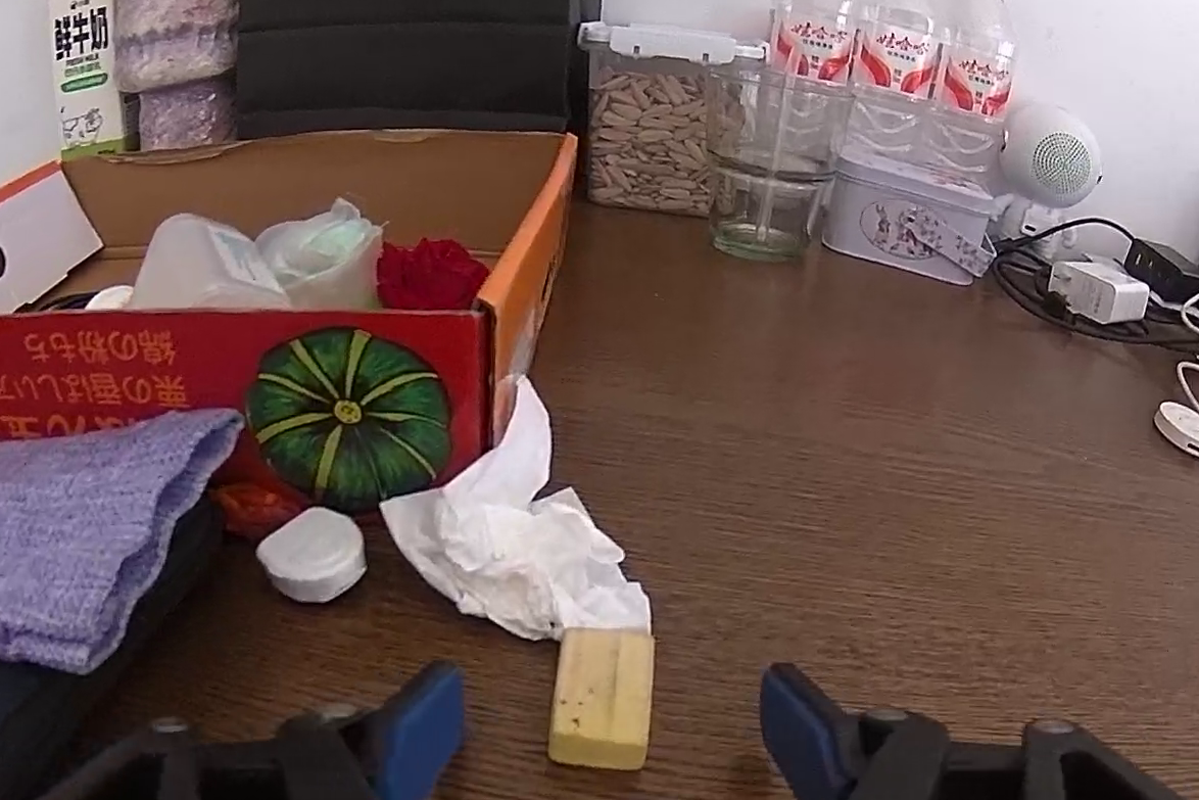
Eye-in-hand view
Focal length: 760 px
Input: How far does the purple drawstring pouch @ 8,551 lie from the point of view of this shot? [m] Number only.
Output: 0.132
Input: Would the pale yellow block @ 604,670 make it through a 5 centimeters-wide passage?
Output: yes
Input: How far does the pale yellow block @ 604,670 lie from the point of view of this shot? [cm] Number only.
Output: 16.6
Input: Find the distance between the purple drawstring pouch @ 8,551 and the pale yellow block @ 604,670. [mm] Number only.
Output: 142
